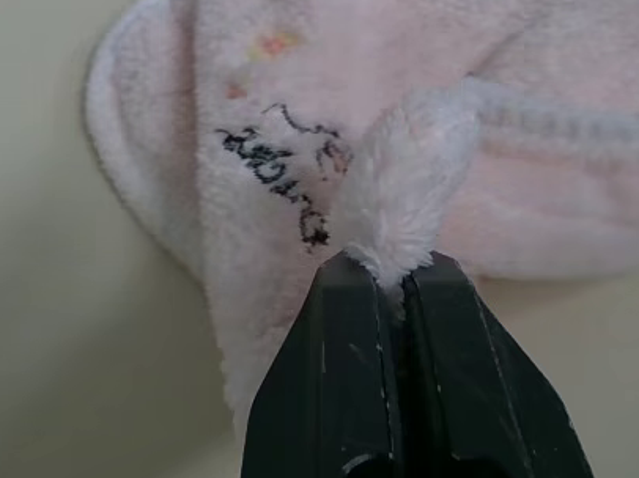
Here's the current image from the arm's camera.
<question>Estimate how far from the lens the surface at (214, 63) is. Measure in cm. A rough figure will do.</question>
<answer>Roughly 15 centimeters</answer>
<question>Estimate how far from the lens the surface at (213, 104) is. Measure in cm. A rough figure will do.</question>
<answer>Roughly 15 centimeters</answer>
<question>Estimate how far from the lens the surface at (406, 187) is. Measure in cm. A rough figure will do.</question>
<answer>Roughly 8 centimeters</answer>
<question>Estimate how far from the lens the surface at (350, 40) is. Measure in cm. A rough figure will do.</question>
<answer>Roughly 15 centimeters</answer>
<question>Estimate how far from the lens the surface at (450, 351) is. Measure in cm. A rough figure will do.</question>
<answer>Roughly 7 centimeters</answer>
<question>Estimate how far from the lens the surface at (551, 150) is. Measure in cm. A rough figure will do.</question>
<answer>Roughly 12 centimeters</answer>
